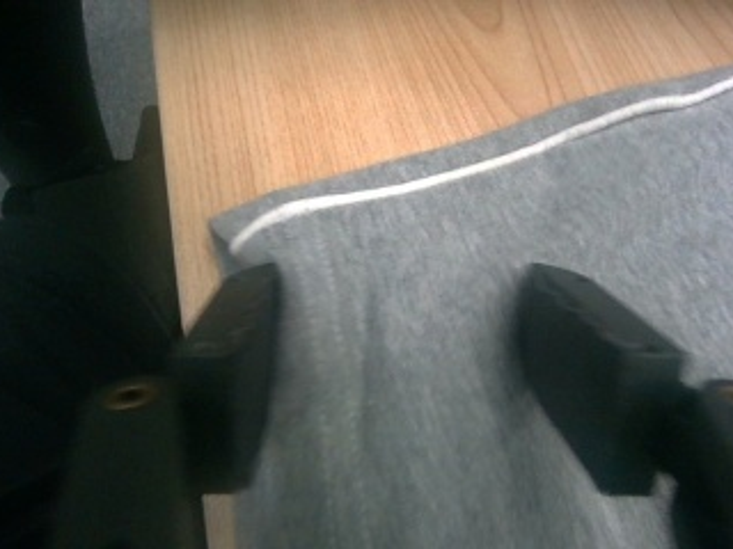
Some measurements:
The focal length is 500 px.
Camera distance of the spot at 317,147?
approximately 13.3 centimetres
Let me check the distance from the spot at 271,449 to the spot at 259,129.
approximately 8.6 centimetres
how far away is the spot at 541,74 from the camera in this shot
approximately 14.3 centimetres
